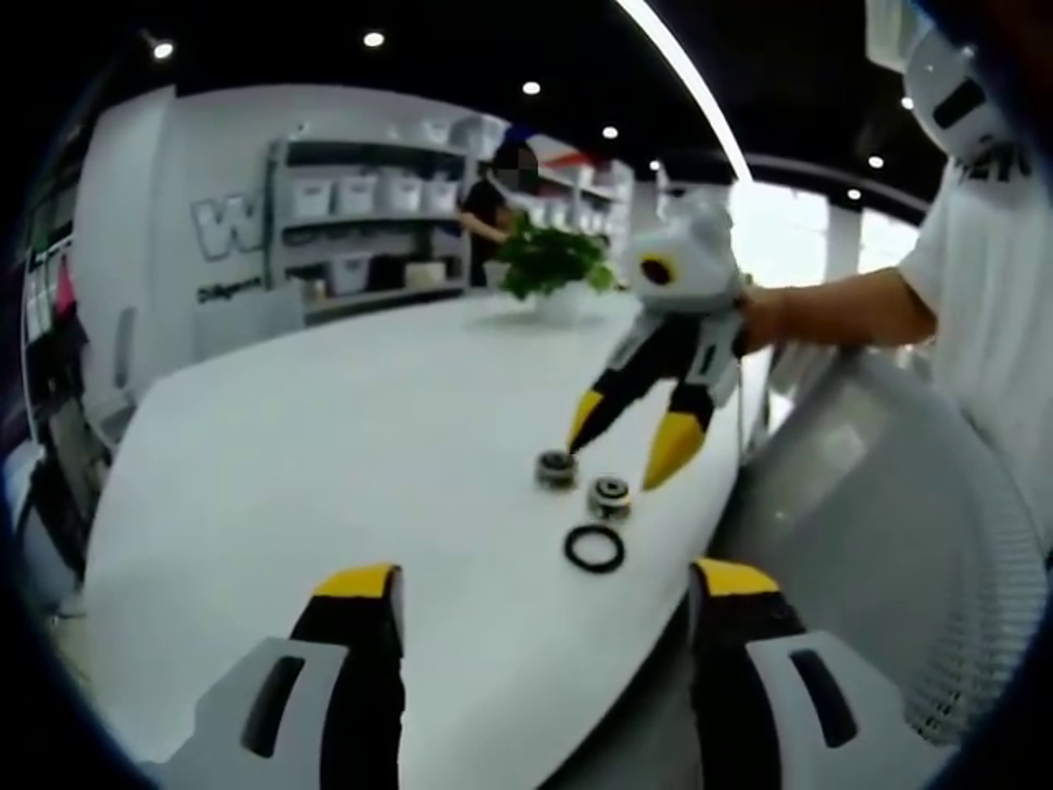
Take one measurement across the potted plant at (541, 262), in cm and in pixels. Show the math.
Physical size ≈ 26.5 cm
Edge pixels: (505, 243), (588, 289)
Size in pixels = √((588 − 505)² + (289 − 243)²) = 95 px
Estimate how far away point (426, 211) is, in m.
2.098
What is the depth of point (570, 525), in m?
0.278
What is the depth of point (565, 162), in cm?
339.9
